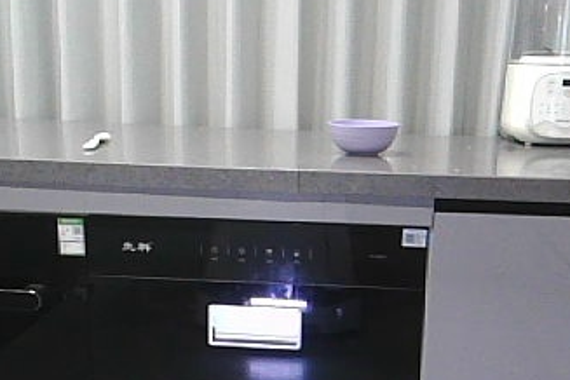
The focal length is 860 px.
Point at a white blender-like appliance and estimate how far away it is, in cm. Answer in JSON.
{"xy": [555, 84], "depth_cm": 175.2}
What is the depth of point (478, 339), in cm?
148.6
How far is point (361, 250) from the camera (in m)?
1.456
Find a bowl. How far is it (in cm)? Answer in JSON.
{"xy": [361, 136], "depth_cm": 155.5}
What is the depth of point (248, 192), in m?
1.431
